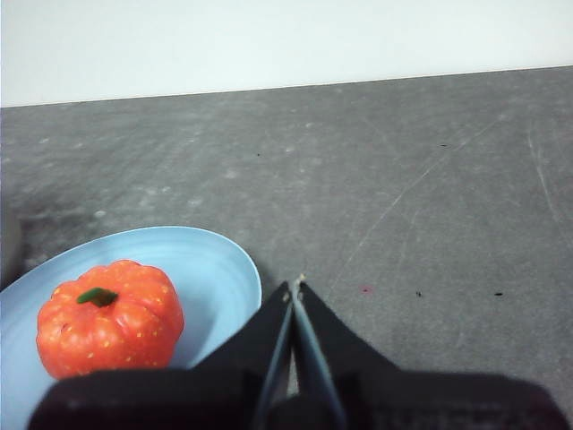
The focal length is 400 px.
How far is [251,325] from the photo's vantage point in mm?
96

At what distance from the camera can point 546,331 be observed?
252mm

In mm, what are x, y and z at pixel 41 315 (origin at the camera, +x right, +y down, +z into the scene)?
(-144, 58, 232)

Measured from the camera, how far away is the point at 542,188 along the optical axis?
0.380m

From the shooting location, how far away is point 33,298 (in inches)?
12.18

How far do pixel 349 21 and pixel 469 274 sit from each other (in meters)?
0.540

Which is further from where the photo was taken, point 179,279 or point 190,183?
point 190,183

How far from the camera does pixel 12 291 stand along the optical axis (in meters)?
0.302

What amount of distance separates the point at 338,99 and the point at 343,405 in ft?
2.089

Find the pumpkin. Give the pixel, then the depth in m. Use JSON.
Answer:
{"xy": [109, 318], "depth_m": 0.219}

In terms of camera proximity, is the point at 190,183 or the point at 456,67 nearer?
the point at 190,183

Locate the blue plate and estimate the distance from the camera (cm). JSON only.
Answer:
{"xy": [220, 268], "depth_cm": 32.2}

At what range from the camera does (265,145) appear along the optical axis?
53.7 centimetres

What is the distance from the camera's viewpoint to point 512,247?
317 millimetres

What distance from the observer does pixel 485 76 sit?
2.207ft

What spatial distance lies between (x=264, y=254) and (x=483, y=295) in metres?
0.170

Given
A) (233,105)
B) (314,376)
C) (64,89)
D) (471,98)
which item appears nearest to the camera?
(314,376)

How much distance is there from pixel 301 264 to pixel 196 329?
0.096m

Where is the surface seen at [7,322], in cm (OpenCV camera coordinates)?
(-20.6, 7.9, 29.1)
